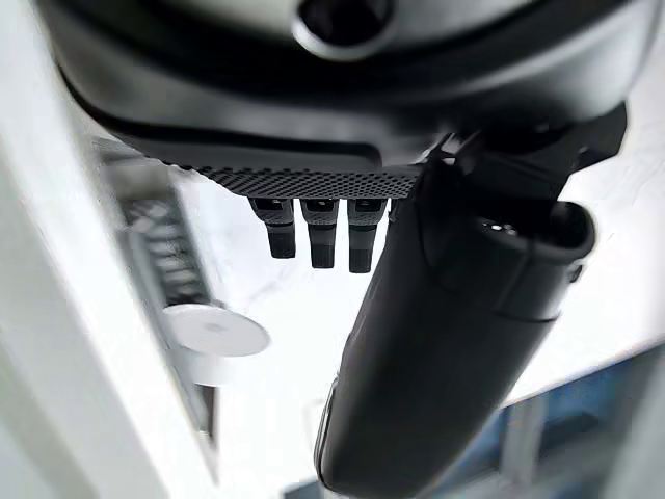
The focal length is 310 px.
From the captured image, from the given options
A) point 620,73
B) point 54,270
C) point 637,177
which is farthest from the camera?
point 637,177

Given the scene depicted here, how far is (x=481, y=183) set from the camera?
0.198 ft

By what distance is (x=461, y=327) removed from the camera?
0.07m

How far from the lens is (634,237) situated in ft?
3.40

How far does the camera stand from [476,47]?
0.151ft

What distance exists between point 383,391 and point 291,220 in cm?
9.3

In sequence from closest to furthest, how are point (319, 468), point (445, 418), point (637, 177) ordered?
point (445, 418) < point (319, 468) < point (637, 177)

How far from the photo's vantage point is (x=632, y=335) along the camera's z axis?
1120 millimetres

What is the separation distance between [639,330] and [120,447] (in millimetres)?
1508

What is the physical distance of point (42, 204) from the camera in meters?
0.18

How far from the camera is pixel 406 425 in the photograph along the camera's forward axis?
86 mm

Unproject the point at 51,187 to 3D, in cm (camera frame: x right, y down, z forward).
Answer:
(-17.2, -4.3, 18.4)

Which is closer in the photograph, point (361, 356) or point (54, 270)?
point (361, 356)

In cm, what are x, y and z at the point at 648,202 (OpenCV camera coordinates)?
(98.3, -19.1, 102.3)

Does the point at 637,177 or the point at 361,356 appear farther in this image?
the point at 637,177

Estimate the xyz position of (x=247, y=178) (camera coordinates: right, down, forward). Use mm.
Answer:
(-26, -21, 82)

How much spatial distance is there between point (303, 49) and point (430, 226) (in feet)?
0.12

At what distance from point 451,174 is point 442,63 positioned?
2.0 centimetres

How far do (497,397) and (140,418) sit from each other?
24.8 cm

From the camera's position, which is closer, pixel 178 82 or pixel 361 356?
pixel 178 82

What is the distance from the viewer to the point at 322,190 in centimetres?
9.2

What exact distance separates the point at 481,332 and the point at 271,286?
0.79 metres

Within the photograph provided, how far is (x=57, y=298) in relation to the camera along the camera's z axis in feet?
0.67
